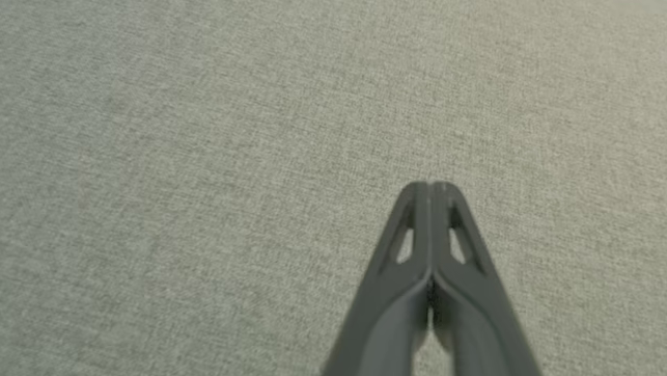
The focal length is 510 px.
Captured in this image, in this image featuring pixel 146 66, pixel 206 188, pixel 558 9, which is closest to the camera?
pixel 206 188

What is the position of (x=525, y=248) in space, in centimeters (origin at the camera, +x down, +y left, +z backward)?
(2.3, -7.2, -18.0)

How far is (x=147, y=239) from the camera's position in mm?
168

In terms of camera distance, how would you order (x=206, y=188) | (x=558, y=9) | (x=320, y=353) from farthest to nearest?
1. (x=558, y=9)
2. (x=206, y=188)
3. (x=320, y=353)

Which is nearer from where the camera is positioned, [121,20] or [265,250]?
[265,250]

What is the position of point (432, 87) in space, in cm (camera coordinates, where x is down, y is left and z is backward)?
(-4.7, -4.6, -23.0)

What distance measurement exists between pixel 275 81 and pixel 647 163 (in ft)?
0.57

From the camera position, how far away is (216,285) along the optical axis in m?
0.16

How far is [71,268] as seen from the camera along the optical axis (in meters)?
0.16

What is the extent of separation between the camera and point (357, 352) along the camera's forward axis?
0.218 ft

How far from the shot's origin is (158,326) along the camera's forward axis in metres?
0.15

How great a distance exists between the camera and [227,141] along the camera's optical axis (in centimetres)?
19.5

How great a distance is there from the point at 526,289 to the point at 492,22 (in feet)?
0.56

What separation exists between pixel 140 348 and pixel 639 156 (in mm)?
217

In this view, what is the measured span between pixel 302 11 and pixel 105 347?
0.577 ft

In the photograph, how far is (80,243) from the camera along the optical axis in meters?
0.17

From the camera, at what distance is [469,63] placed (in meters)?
0.25

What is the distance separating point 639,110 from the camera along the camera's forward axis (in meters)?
0.24

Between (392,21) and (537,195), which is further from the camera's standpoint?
(392,21)

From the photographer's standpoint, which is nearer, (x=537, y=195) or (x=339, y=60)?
(x=537, y=195)

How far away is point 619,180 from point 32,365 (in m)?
0.22

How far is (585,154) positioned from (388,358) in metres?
0.19

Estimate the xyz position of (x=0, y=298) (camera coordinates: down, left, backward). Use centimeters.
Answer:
(3.1, 9.2, -15.4)
